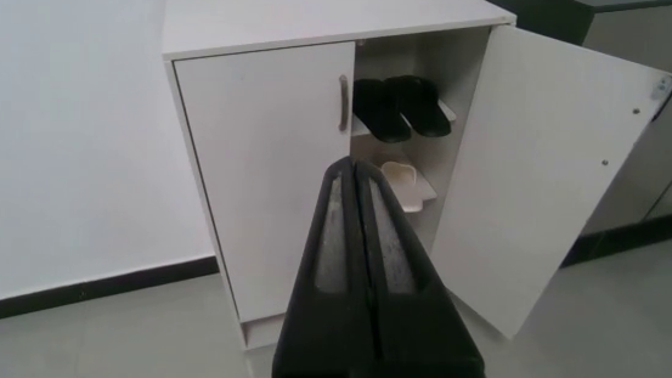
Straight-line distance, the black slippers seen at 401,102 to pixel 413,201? The distance is about 24.6 centimeters.
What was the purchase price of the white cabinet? The photo cannot show this.
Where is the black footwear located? The black footwear is on the upper visible shelf inside the white cabinet.
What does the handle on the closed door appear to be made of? The handle appears to be made of metal.
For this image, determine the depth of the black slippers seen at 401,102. 89.8 centimeters or so.
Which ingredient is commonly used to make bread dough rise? Yeast.
